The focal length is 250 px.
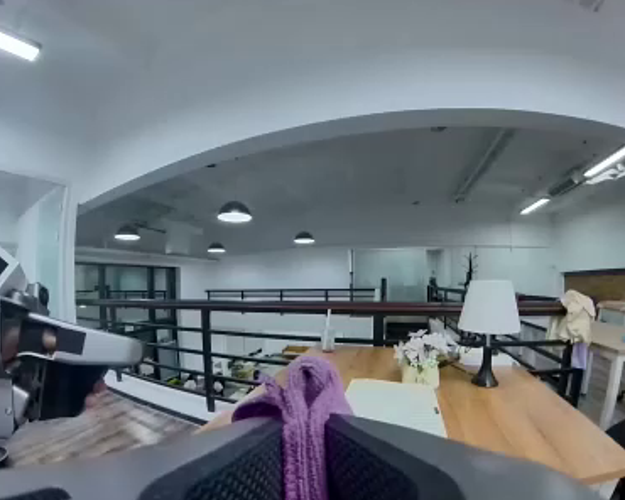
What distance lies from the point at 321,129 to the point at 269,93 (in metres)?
0.513

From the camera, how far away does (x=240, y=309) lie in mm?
1760

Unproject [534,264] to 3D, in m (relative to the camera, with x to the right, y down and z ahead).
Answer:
(4.685, 0.120, 4.495)

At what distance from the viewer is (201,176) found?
15.771ft

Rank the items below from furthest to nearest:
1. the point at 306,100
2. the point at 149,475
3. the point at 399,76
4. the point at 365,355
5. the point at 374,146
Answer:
the point at 374,146
the point at 306,100
the point at 399,76
the point at 365,355
the point at 149,475

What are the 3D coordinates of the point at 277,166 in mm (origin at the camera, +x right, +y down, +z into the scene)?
(-610, -1512, 4589)

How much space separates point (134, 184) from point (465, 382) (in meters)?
3.296

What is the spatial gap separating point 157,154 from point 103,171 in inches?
44.97

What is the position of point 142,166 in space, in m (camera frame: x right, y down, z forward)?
(-1.696, -0.905, 2.319)

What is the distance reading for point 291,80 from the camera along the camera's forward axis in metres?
1.754

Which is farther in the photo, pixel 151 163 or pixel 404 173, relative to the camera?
pixel 404 173

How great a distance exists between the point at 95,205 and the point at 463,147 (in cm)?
541.8

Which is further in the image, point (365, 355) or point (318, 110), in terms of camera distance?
point (318, 110)

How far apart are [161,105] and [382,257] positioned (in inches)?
201.82

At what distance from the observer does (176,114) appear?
2.175 meters

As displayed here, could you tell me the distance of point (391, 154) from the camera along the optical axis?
406.6 cm

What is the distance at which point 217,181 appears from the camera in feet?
16.484

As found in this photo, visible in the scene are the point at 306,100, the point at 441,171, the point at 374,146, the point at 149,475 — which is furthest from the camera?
the point at 441,171

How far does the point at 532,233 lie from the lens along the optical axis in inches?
181.42

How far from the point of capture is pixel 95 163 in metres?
2.739

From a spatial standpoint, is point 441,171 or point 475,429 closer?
point 475,429

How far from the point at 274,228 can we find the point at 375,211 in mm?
2454

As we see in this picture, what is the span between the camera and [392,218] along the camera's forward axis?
5.663m
